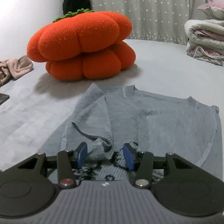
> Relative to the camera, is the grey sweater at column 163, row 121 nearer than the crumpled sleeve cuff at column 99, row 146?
no
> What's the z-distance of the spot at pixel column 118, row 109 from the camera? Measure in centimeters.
Around 27.4 centimeters.
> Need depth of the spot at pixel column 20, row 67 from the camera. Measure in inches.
It's 23.0 inches away.
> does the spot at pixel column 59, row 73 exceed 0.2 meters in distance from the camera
yes
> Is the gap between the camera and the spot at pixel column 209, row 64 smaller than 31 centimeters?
no
